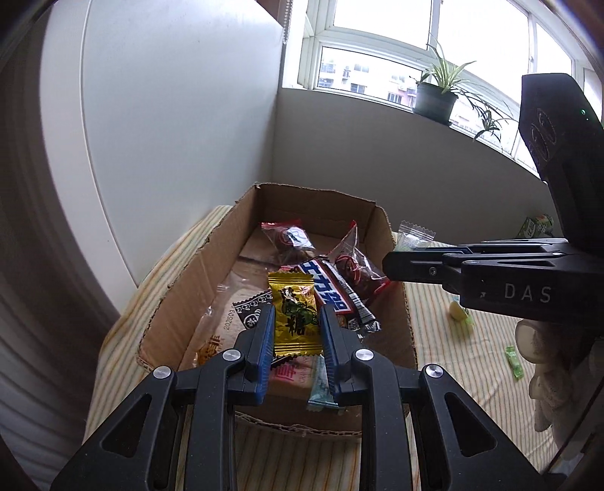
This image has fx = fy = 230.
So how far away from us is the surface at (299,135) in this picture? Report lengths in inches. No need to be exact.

Roughly 26 inches from the viewpoint.

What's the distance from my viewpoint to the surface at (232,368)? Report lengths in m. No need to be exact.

Estimated at 0.07 metres.

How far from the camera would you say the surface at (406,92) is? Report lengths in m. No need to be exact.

Estimated at 1.08 metres.

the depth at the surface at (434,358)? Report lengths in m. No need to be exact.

Looks like 0.19 metres.

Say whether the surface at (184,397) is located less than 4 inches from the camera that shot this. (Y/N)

Y

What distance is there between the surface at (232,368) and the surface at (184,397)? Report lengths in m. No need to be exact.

About 0.02 metres apart.

